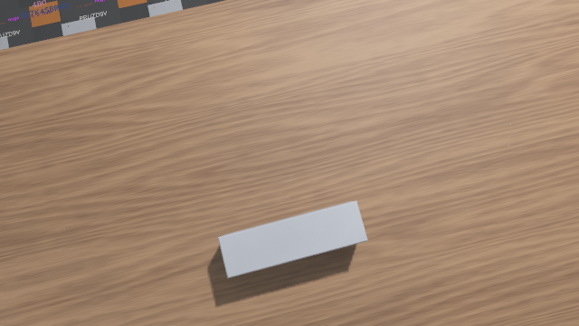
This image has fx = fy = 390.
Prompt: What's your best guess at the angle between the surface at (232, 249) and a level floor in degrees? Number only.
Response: 0

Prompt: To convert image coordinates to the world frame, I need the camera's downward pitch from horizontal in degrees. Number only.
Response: 84

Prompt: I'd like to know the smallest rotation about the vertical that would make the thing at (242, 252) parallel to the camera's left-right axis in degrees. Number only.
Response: 15

